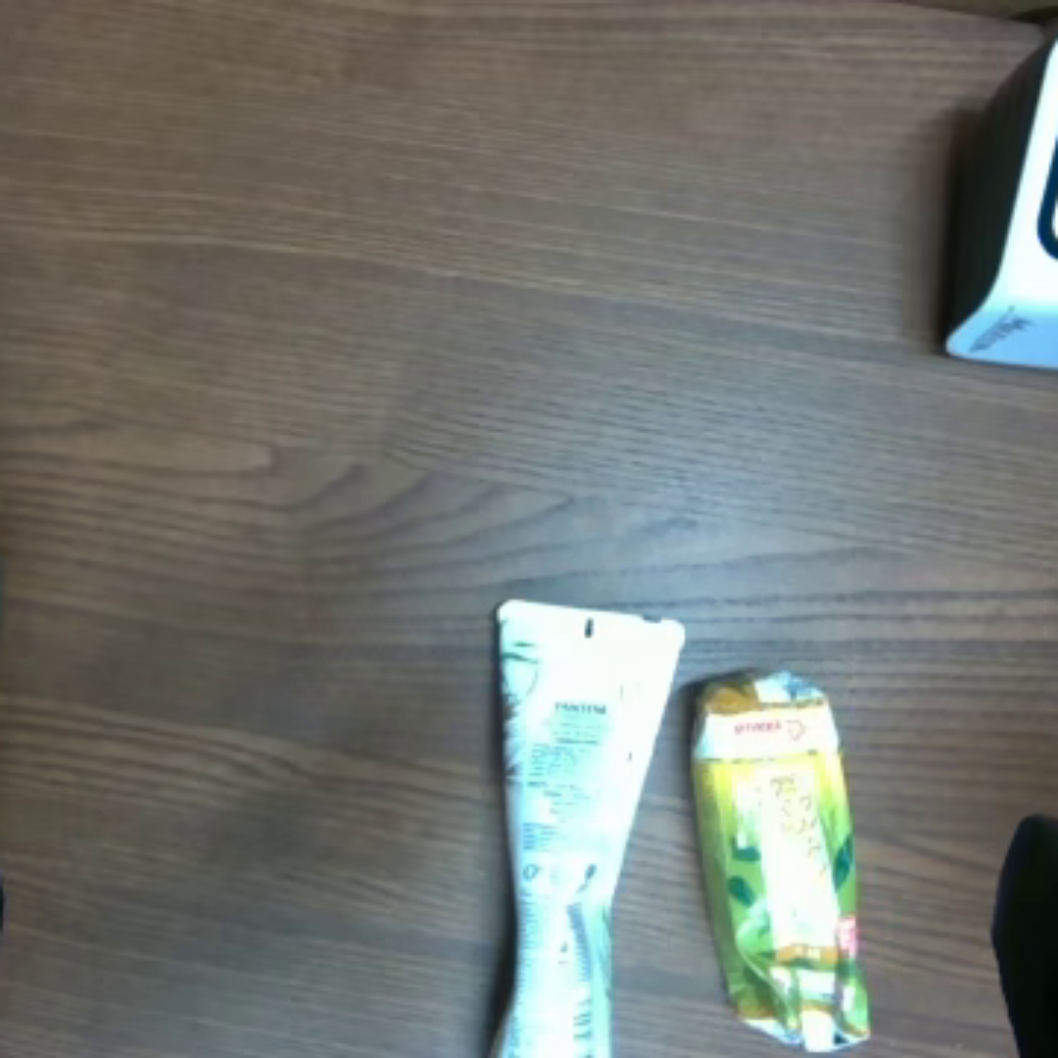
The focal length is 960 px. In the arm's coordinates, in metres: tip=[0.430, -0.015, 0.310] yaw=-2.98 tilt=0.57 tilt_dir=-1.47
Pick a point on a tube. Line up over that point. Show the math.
Tube: at (586, 659)
Where the gripper would land: (453, 694)
Gap right in the picture ≈ 0.053 m
Gap up in the picture ≈ 0.016 m
Picture right, in the arm's axes = (cos(yaw), sin(yaw)) = (cos(-2.98), sin(-2.98)) = (-0.987, -0.161)
Picture up, in the arm's axes = (-sin(yaw), cos(yaw)) = (0.161, -0.987)
Move = gap right × picture right + gap up × picture up = 0.053 × (-0.987, -0.161) + 0.016 × (0.161, -0.987) = (-0.050, -0.024) m
New position = tip + move = (0.430, -0.015) + (-0.050, -0.024) = (0.380, -0.039) m
Length of the move = √((-0.050)² + (-0.024)²) = 0.055 m
Lined up already (within 0.02 m)? 0.055 ≥ 0.02, so no
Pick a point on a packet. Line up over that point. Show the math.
Packet: at (768, 774)
Where the gripper would land: (453, 694)
Gap right in the picture ≈ 0.120 m
Gap up in the picture ≈ -0.028 m
Picture right, in the arm's axes = (cos(yaw), sin(yaw)) = (cos(-2.98), sin(-2.98)) = (-0.987, -0.161)
Picture up, in the arm's axes = (-sin(yaw), cos(yaw)) = (0.161, -0.987)
Move = gap right × picture right + gap up × picture up = 0.120 × (-0.987, -0.161) + (-0.028) × (0.161, -0.987) = (-0.123, 0.008) m
New position = tip + move = (0.430, -0.015) + (-0.123, 0.008) = (0.307, -0.007) m
Length of the move = √((-0.123)² + 0.008²) = 0.123 m
Lined up already (within 0.02 m)? 0.123 ≥ 0.02, so no
